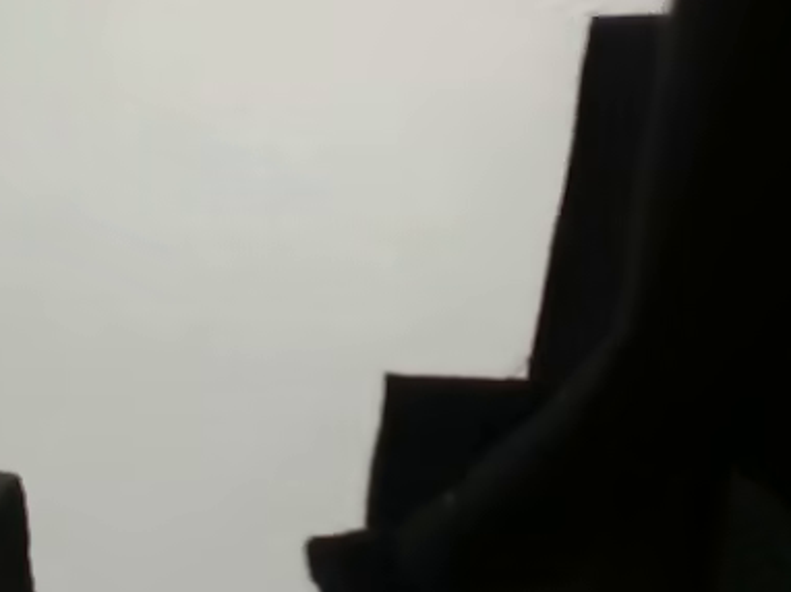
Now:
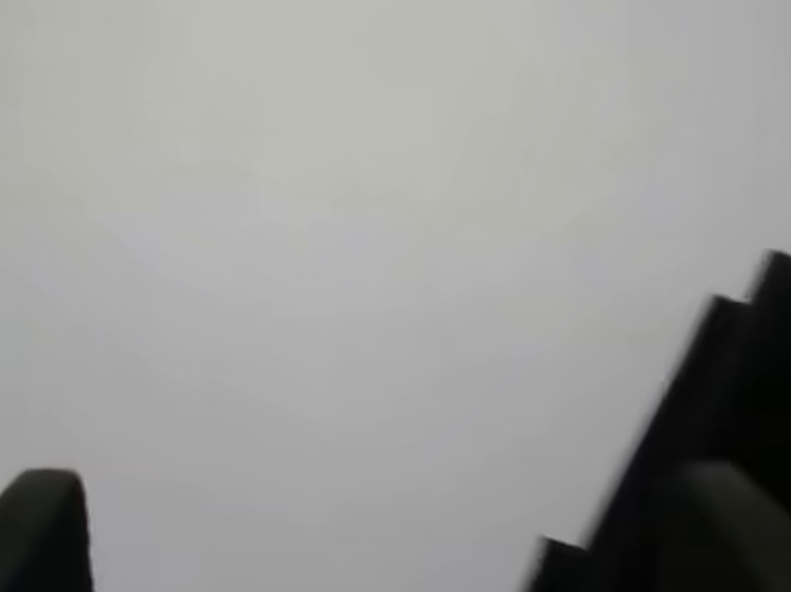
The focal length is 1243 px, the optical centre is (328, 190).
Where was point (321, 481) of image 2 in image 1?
[162, 503]
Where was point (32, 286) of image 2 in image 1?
out of view
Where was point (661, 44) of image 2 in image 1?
out of view
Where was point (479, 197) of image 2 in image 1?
[246, 85]
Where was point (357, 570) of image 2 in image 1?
out of view
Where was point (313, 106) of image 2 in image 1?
[56, 53]
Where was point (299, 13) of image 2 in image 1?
out of view
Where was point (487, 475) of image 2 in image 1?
[335, 428]
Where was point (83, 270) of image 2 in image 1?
out of view
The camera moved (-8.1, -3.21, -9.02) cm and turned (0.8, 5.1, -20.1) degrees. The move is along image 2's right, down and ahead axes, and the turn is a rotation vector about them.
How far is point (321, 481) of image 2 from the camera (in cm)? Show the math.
Same point in image 1: (162, 503)
Lens distortion: small
With the camera's turn undone = (162, 503) rotated by (-0.8, -5.1, 20.1) degrees = (-54, 430)
Disparity in x = -54 − 321 = -375 px
Pixels from centre = -54 − 328 = -382 px
Depth = (focal length × move right − pixels from centre × move ahead) ÷ disparity = (1243 × (-8.1) − (-382) × (-9.02)) ÷ (-375) = (-10068.3 − 3445.64) ÷ (-375) = -13513.94 ÷ (-375) = 36.0 cm
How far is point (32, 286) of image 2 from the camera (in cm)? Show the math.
Same point in image 1: out of view, so can't triangulate
Depth by eye ≈ 44.2 cm
